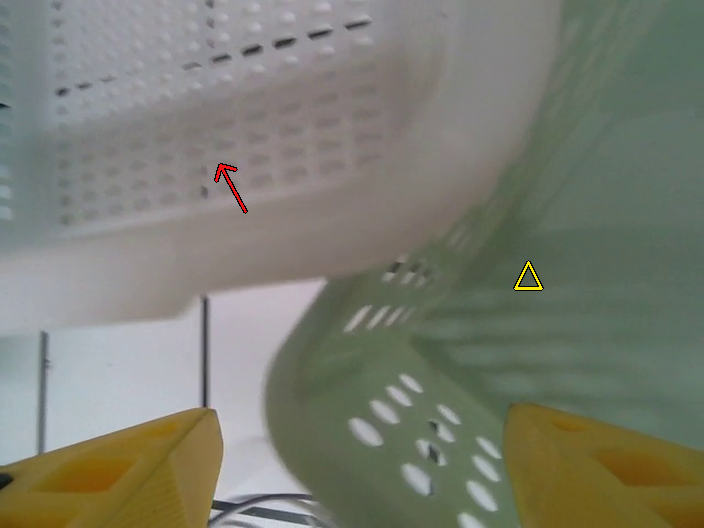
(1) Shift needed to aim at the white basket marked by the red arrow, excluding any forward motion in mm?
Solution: left by 60 / up by 28
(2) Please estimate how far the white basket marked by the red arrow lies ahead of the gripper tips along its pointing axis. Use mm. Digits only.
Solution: 121
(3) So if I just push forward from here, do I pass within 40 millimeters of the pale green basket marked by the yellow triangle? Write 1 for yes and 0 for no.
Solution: 0
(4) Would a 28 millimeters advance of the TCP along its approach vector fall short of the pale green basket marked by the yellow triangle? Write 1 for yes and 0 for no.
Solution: 1
